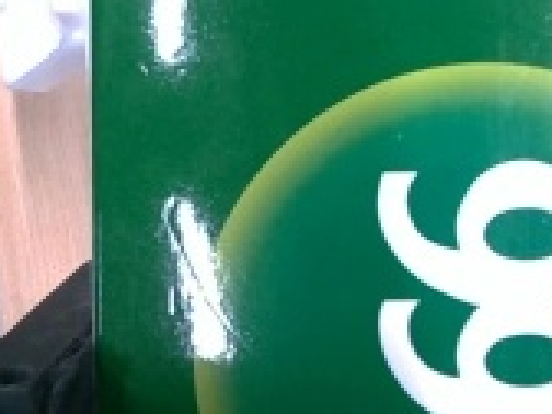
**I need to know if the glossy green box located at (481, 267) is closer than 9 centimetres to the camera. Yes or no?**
yes

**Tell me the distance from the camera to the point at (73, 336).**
7.5 centimetres

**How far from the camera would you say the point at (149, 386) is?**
7.2 centimetres

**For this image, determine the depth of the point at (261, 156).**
6.9 centimetres

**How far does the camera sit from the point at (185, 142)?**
7.1 centimetres

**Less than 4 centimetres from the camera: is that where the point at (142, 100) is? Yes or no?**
no

